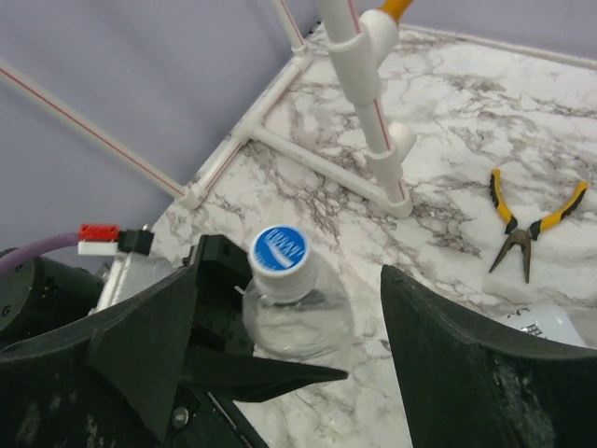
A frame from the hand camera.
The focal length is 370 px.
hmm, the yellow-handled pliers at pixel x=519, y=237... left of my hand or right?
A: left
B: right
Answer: B
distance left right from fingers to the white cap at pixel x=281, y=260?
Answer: 0.3 centimeters left
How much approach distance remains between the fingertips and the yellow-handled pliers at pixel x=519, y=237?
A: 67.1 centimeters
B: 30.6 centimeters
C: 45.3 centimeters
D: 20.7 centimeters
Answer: D
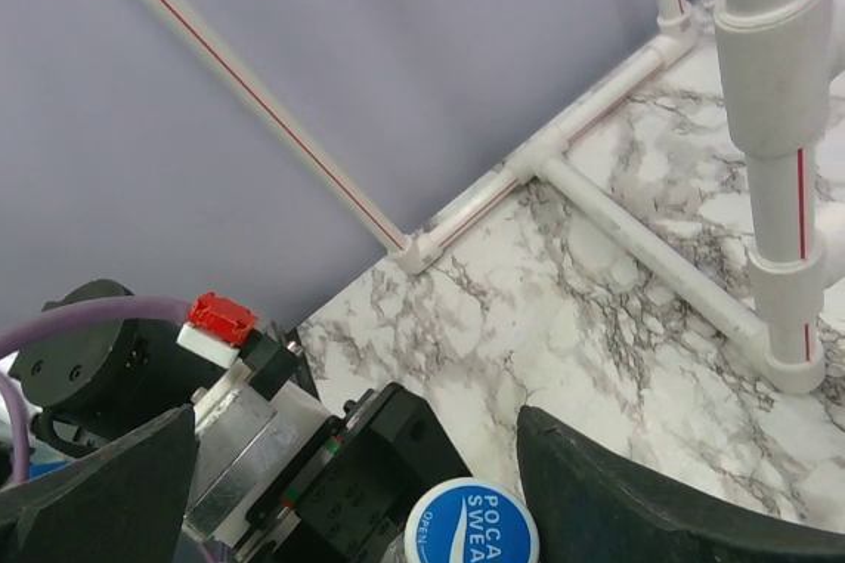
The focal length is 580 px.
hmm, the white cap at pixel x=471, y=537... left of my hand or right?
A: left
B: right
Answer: B
